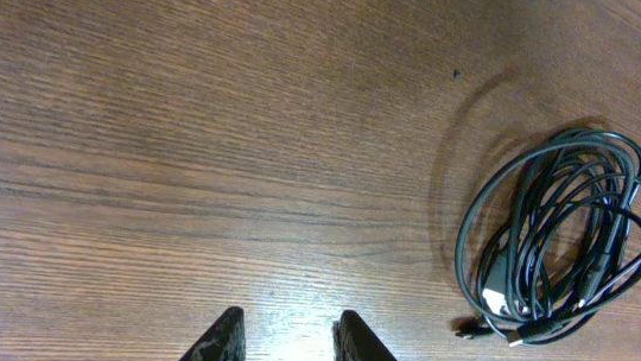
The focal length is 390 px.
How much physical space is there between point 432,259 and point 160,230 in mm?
150

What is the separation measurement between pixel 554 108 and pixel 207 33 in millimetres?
205

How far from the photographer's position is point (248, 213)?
17.2 centimetres

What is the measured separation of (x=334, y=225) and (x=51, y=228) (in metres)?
0.121

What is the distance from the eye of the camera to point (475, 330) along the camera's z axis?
0.255 meters

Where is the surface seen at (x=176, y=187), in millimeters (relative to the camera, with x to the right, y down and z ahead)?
(-60, 3, 156)

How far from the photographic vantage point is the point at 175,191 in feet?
0.511

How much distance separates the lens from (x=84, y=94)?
0.135m

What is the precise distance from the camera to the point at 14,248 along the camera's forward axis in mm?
136

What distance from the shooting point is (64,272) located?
0.475ft

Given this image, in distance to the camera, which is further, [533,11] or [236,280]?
[533,11]

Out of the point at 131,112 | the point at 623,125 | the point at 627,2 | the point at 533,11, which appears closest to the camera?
the point at 131,112

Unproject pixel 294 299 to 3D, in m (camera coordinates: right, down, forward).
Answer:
(-0.013, 0.060, 0.192)

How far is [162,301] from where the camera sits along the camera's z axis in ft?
0.536

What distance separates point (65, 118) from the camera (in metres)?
0.135

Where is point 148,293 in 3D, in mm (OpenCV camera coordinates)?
(-74, 49, 160)

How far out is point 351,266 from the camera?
0.663 ft

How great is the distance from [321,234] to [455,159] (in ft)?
0.282

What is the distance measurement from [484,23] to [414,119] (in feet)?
0.203

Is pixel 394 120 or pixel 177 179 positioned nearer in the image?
pixel 177 179

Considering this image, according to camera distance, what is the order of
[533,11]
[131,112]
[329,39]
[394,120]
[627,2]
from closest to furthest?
[131,112] < [329,39] < [394,120] < [533,11] < [627,2]

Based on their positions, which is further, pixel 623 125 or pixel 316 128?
pixel 623 125

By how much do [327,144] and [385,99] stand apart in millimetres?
36
